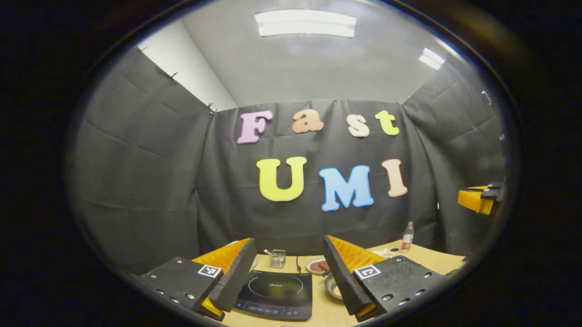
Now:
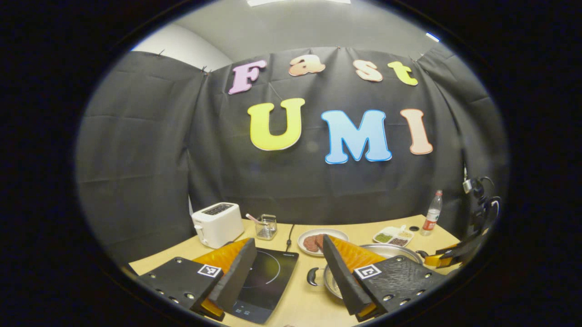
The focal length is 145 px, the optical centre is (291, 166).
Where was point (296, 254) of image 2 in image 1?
[309, 274]
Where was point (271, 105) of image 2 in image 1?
[277, 161]
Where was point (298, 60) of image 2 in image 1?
[301, 115]
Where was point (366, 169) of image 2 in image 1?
[353, 212]
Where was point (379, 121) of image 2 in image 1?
[364, 175]
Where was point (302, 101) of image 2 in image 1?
[304, 159]
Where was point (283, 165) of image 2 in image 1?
[288, 212]
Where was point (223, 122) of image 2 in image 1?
[233, 170]
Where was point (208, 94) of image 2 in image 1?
[216, 138]
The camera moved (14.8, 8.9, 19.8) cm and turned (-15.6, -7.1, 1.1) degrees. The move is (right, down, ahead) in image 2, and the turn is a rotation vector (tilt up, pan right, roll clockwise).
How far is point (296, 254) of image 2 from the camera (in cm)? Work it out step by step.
Match in image 1: (309, 274)
Lens distortion: too large to triangulate
Estimated depth ≈ 40.3 cm
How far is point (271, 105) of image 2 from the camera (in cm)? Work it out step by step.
Match in image 1: (277, 161)
Lens distortion: too large to triangulate
Estimated depth ≈ 79.3 cm
